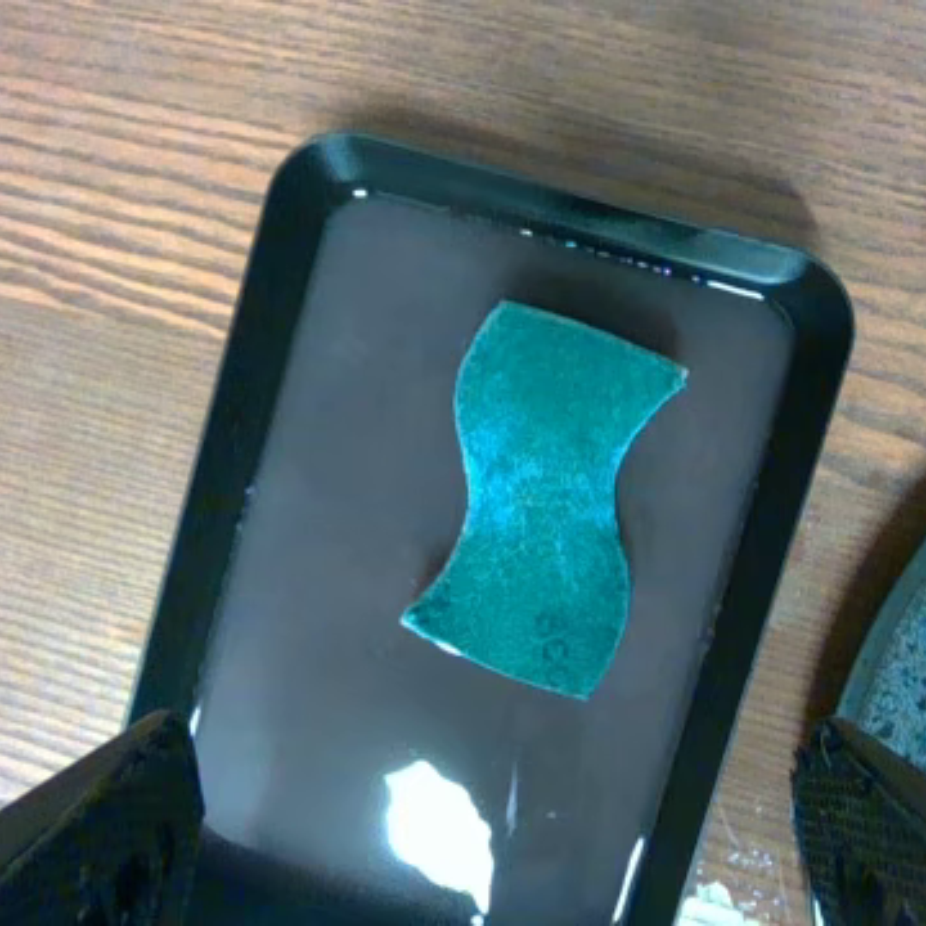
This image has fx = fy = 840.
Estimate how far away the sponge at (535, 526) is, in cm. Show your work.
True size ~ 11.4 cm
Edges: (500, 671), (585, 324)
Size in the image = sqrt((585 - 500)**2 + (671 - 324)**2) = 357 px
Depth = focal length * true size / size in the image = 840 * 11.4 / 357 = 26.8 cm
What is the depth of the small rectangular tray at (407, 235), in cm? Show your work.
True size ~ 19.1 cm
Edges: (188, 499), (755, 651)
Size in the image = sqrt((755 - 188)**2 + (651 - 499)**2) = 587 px
Depth = focal length * true size / size in the image = 840 * 19.1 / 587 = 27.3 cm
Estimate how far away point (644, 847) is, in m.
0.295
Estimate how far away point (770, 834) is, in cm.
29.5
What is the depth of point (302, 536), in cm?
30.3
